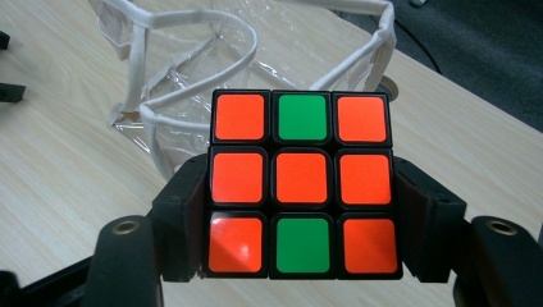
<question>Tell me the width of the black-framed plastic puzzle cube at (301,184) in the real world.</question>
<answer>0.055 m.</answer>
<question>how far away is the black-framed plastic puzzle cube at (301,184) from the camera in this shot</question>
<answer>0.081 m.</answer>
